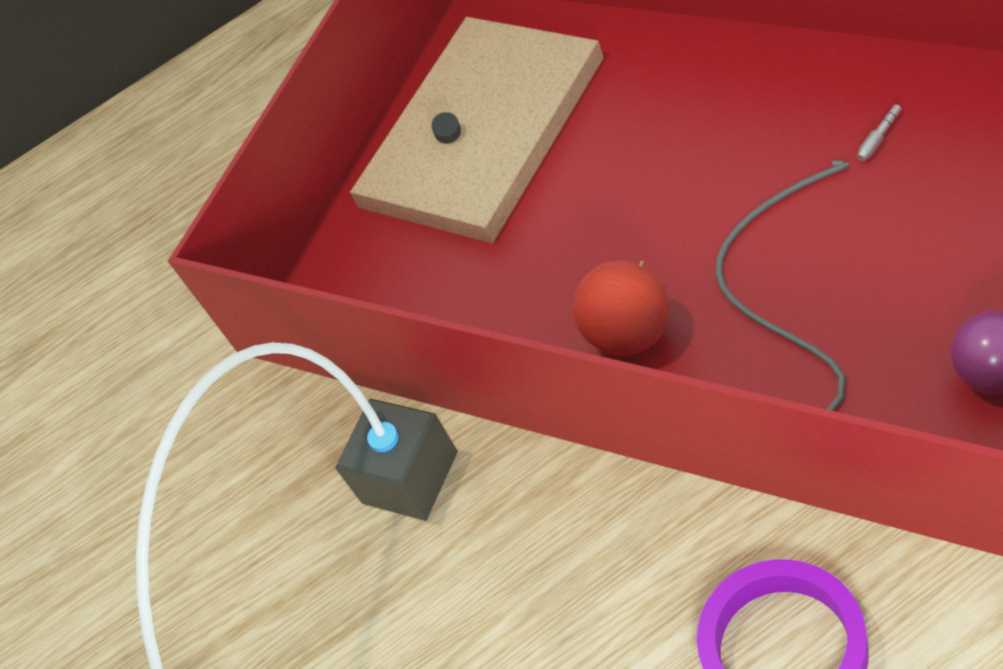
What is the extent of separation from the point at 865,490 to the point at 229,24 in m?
0.766

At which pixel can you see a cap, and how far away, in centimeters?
[446, 128], 111.1 centimeters

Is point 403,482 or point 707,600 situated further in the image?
point 403,482

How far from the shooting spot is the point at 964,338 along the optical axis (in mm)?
874

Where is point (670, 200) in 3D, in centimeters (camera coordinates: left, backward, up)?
(-12.6, -105.5, 10.0)

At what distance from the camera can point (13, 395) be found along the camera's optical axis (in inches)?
44.39

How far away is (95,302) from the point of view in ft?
3.808

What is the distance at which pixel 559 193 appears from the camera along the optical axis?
1088 mm

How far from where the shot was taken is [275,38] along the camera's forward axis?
128.7 centimetres

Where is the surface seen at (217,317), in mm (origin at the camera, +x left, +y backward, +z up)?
(209, -1044, 12)

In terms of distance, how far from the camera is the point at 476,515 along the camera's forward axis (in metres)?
0.952

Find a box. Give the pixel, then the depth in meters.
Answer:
(497, 121), 1.119 meters

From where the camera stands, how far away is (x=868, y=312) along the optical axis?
955mm

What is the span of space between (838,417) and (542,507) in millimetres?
234

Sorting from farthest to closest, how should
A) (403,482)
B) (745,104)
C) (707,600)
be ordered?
1. (745,104)
2. (403,482)
3. (707,600)

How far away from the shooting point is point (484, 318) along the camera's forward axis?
1.040 metres

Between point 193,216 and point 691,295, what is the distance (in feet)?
1.438

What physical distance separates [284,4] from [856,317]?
2.089ft

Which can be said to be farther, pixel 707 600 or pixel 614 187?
pixel 614 187
